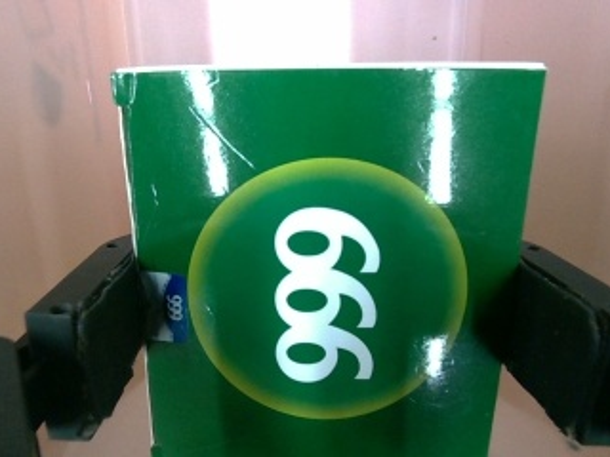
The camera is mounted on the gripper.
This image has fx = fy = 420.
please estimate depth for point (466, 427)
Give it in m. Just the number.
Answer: 0.087
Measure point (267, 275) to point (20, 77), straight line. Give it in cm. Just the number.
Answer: 17.2
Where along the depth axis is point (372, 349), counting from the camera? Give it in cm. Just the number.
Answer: 8.1
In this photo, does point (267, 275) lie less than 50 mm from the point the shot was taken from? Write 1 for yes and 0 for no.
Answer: 0
